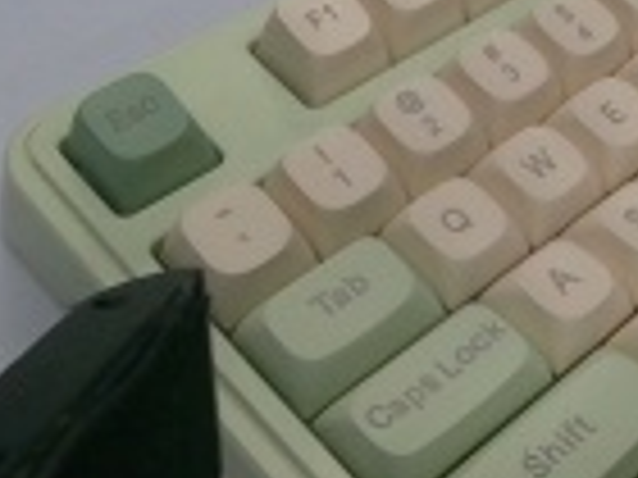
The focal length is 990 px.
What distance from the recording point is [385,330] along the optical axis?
145mm

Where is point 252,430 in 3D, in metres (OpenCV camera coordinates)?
(-0.009, 0.027, 0.143)

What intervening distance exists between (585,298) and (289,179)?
0.050 meters

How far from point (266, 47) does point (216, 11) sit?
6.3cm

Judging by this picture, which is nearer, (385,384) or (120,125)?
(385,384)

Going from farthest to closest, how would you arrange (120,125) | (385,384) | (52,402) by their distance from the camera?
(120,125)
(385,384)
(52,402)

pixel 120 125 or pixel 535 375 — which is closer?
pixel 535 375

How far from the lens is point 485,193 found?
0.520ft

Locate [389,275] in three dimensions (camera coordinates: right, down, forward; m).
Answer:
(0.011, 0.006, 0.149)

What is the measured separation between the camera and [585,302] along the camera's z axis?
0.477ft

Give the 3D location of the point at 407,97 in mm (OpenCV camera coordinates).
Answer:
(16, -24, 168)

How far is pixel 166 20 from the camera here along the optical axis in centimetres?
23.8

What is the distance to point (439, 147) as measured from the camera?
0.532 feet

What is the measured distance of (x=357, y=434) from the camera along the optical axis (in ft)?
0.446

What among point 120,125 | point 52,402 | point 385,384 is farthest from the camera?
point 120,125

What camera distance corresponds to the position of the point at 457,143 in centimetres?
16.4

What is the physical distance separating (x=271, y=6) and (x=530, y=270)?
0.251 feet

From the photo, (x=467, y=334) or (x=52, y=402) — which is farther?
(x=467, y=334)

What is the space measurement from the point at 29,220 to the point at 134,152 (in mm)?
25

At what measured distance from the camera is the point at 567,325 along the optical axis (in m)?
0.144

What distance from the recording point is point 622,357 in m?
0.140

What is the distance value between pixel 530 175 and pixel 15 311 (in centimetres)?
9.6

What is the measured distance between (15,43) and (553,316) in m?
0.147
